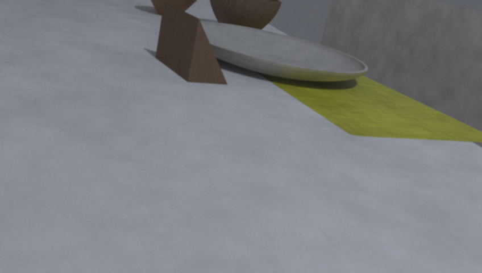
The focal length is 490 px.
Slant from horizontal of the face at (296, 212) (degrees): 0
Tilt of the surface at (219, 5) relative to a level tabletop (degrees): 67
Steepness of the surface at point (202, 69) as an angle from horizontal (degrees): 90
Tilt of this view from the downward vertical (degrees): 70
